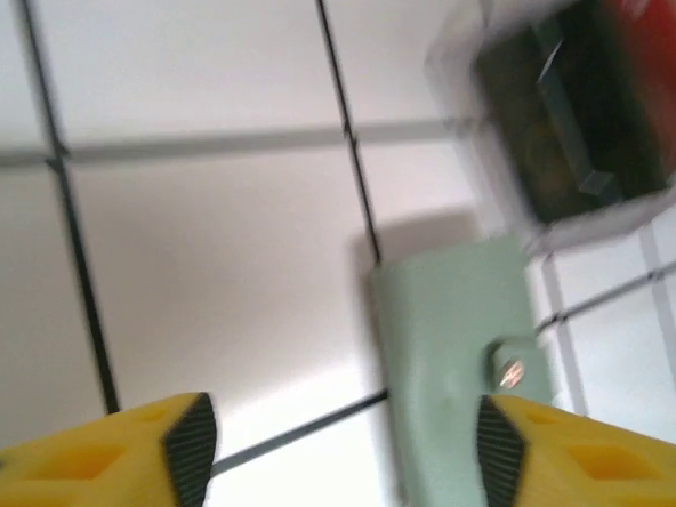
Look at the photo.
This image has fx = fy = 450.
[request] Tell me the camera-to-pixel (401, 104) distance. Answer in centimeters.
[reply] 18.9 centimetres
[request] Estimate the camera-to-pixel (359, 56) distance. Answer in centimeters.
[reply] 18.1 centimetres
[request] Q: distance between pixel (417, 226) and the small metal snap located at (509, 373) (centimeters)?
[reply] 6.9 centimetres
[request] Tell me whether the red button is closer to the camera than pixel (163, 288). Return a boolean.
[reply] No red button in view, so I can't say.
